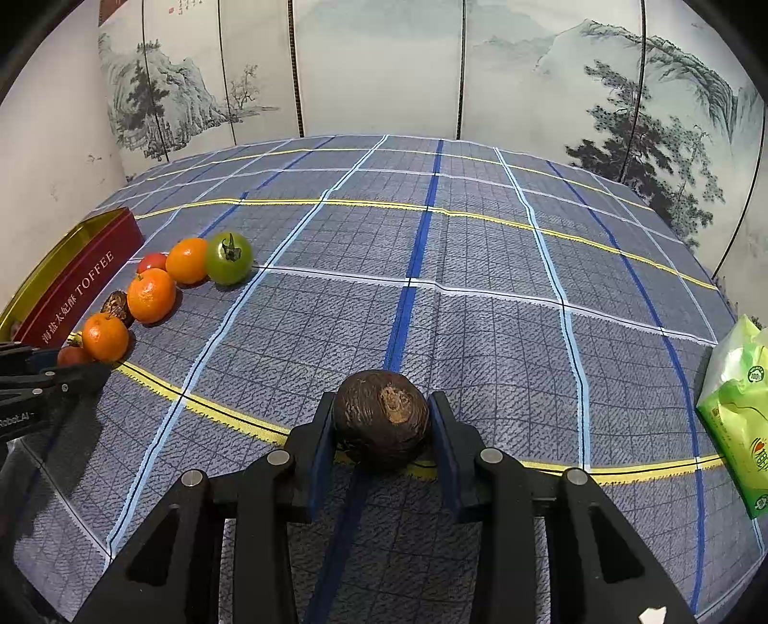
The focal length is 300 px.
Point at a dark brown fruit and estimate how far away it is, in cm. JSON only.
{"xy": [382, 418], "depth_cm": 9.5}
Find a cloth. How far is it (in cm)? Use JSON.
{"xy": [480, 288], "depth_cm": 17.7}
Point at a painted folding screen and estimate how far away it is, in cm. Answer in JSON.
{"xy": [384, 72], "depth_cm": 60.1}
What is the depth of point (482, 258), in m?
0.20
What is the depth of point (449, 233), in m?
0.22
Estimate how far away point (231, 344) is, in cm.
15.2
